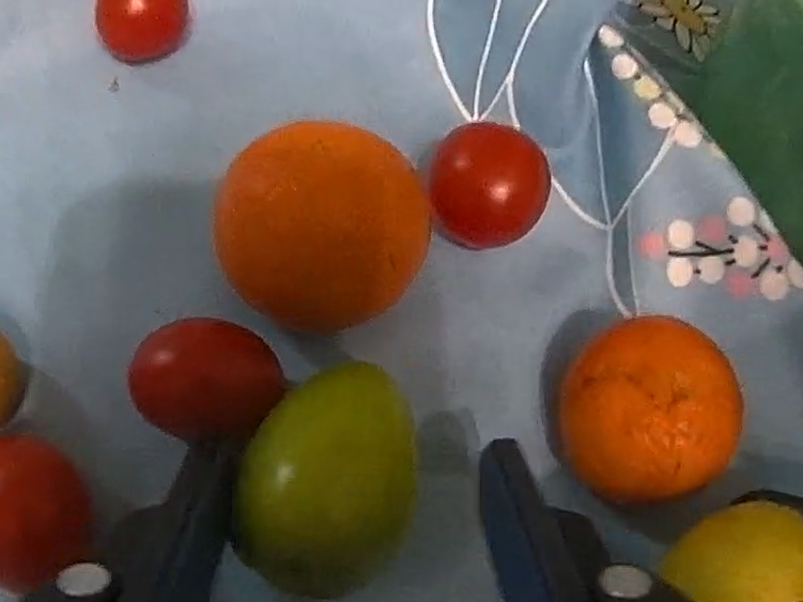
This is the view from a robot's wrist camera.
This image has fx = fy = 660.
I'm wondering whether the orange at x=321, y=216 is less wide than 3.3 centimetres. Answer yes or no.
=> No.
